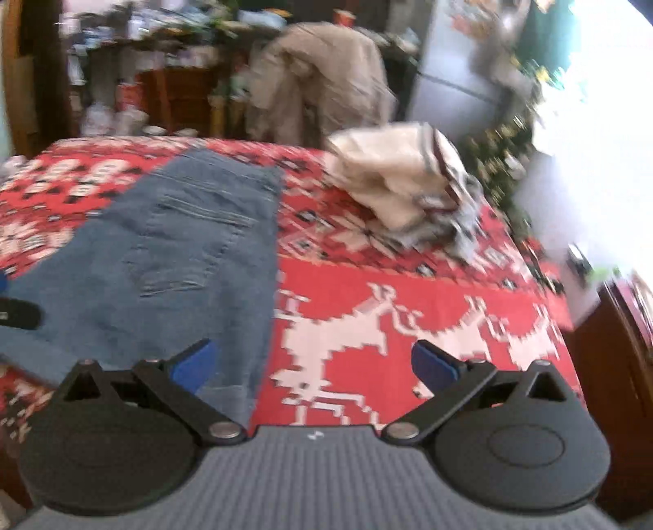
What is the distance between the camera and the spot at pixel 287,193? about 0.411 m
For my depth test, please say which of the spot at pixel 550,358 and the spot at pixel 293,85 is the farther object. the spot at pixel 293,85
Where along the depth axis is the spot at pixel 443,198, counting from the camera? about 0.324 m
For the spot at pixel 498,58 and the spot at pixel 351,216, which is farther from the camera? the spot at pixel 498,58
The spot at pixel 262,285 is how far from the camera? about 0.269 m
